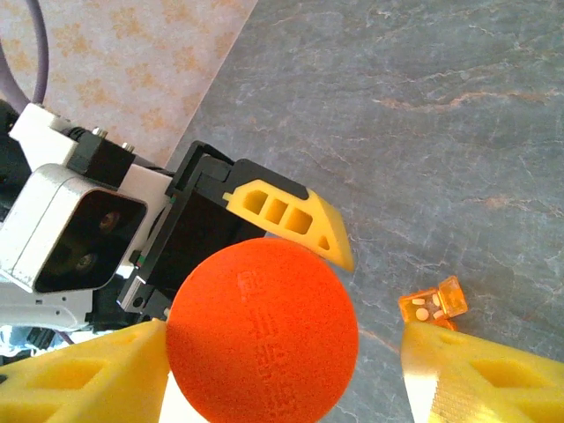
> how far away is point x=498, y=259 from the camera in this shot
Round it. Reply in plain English.
The camera sees point x=498, y=259 at a depth of 12 inches.
> From where this photo was taken, how far away is point x=94, y=194? Round it. Reply in plain English.
From the lens, point x=94, y=194 is about 5 inches away.
> Check which of point x=144, y=352 and point x=176, y=96 is farther from the camera. Reply in plain English.
Out of point x=144, y=352 and point x=176, y=96, the one further from the camera is point x=176, y=96.
> Figure out whether point x=279, y=263 or point x=157, y=188 is nearer the camera. Reply in plain English.
The nearer to the camera, of point x=157, y=188 and point x=279, y=263, is point x=279, y=263.
